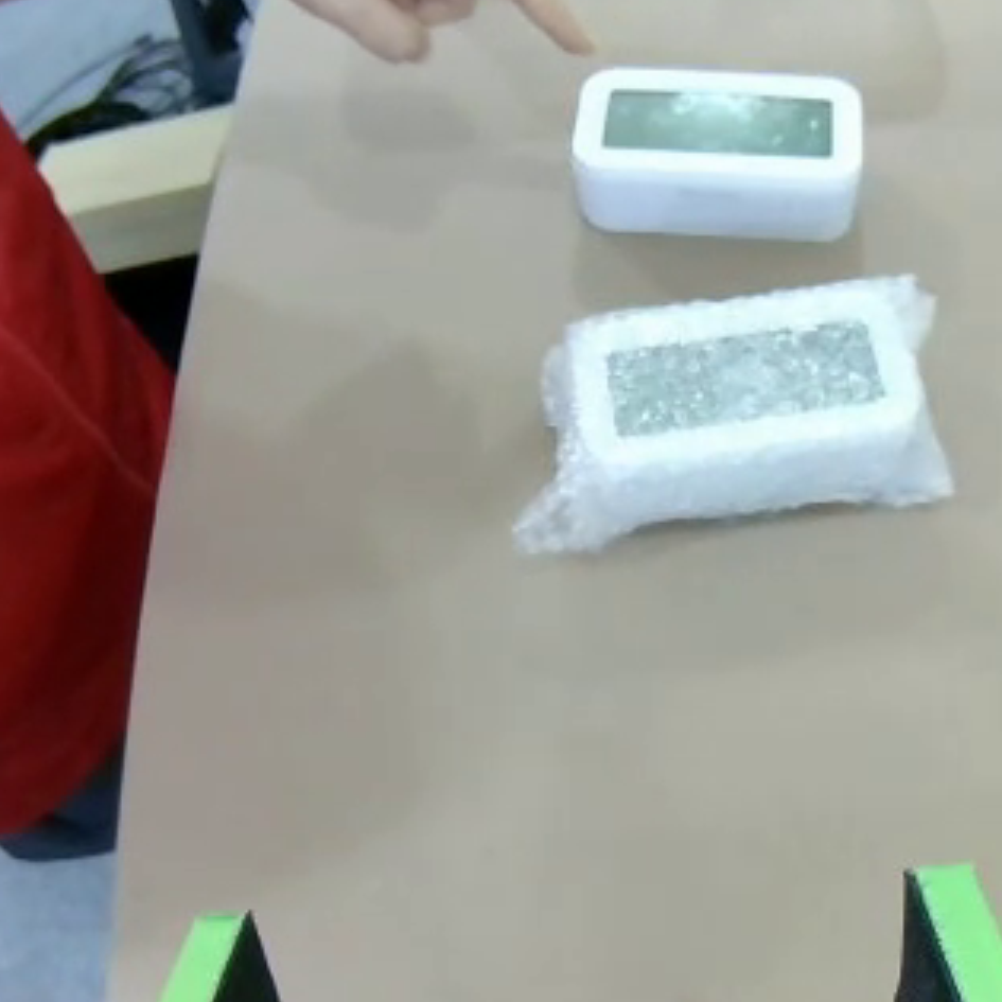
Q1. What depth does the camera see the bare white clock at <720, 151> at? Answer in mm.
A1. about 510 mm

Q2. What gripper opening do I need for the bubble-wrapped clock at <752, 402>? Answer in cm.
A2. about 9.0 cm

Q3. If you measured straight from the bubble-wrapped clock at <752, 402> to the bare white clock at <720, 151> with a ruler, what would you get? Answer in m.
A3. about 0.146 m

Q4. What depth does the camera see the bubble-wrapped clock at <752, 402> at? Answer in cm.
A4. about 44.8 cm

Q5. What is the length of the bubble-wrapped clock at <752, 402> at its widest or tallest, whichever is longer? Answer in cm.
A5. about 14.8 cm

